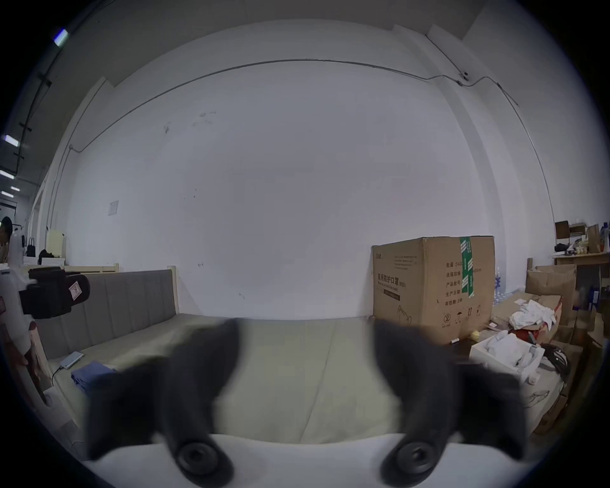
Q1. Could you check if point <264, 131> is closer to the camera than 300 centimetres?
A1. Yes

